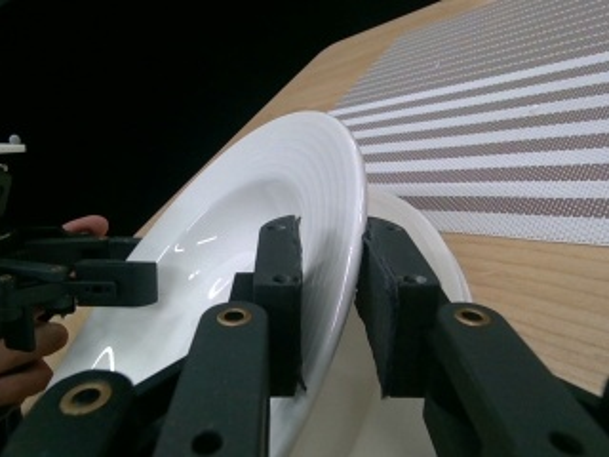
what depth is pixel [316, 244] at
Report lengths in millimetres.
119 millimetres
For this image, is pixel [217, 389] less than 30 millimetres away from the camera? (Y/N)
N
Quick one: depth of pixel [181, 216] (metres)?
0.24 metres
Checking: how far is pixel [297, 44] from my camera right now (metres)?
1.35 metres
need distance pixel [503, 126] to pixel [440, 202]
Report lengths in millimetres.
66 millimetres
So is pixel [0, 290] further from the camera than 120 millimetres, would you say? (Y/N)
Y
